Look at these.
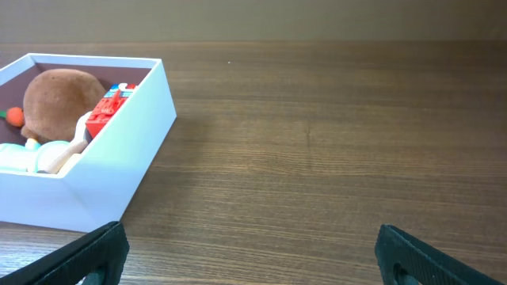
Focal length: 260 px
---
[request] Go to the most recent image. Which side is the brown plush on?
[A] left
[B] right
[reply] A
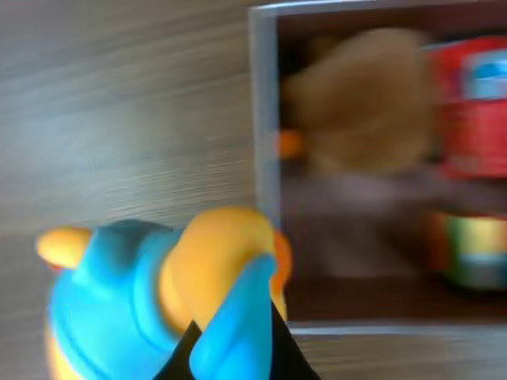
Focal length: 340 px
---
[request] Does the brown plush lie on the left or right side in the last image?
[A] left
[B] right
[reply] B
